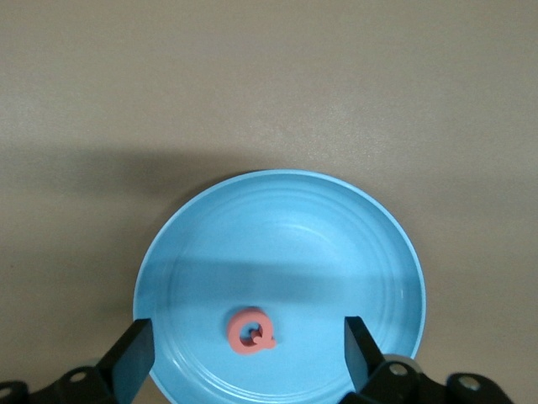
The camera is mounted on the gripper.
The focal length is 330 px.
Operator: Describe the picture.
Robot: A light blue plate holding a pink letter Q sits on a plain beige surface, with two black gripper fingers at the bottom of the view.
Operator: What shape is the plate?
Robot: Round.
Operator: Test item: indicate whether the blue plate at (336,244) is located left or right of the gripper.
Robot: Right.
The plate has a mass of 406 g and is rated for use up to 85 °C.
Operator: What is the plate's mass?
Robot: 406 g.
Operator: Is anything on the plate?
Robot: Yes, a pink letter.
